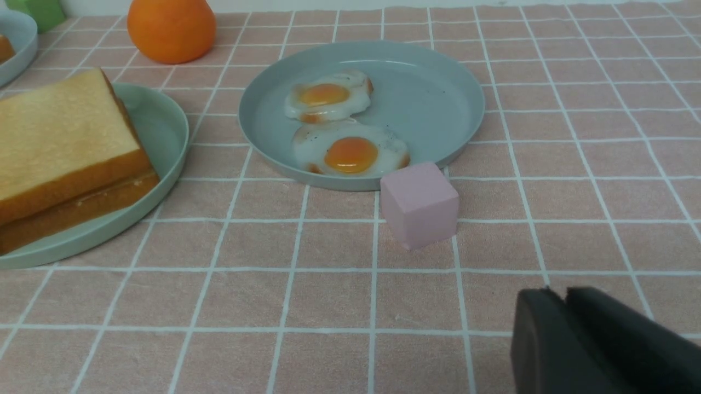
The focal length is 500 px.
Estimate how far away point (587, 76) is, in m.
0.425
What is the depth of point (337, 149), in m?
0.353
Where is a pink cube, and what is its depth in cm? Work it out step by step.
Location: (418, 202)
Edges: (407, 166), (433, 242)
Span in the image = √((433 − 407)² + (242 − 166)²) = 80 px
Actual span ≈ 4.8 cm
Distance from the camera = focal length × actual span / span in the image = 500 × 4.8 / 80 = 30.0 cm
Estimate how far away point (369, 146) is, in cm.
35.4
